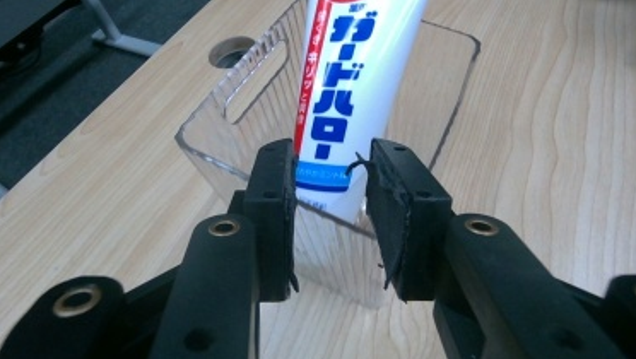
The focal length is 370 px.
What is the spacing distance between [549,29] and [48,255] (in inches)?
17.14

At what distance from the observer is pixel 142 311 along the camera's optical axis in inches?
2.60

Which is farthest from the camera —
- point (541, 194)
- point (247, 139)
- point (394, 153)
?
point (541, 194)

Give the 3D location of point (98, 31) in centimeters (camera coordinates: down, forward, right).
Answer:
(-67.2, 163.7, -99.9)

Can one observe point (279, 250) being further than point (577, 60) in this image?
No

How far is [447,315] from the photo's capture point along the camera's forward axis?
80 mm

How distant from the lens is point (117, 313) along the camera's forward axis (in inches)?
2.27

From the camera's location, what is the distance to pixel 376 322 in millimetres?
205

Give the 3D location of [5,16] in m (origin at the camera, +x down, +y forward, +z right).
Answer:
(-0.566, 1.237, -1.082)

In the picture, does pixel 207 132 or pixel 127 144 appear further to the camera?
pixel 127 144

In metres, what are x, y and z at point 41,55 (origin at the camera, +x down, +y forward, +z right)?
(-0.564, 1.628, -1.256)

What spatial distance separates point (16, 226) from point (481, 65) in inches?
15.28

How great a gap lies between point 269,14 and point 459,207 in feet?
0.941

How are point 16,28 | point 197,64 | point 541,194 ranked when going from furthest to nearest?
point 16,28, point 197,64, point 541,194

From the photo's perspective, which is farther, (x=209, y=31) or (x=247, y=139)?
(x=209, y=31)

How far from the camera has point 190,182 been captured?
278mm

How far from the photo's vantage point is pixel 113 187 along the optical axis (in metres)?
0.284

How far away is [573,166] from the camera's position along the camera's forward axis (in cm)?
24.4

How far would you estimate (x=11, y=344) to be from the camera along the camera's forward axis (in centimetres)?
4.9

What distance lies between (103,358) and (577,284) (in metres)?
0.230

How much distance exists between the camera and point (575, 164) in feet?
0.801

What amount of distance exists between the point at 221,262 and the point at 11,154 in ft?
5.364

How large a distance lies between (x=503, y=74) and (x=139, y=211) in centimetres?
30.1
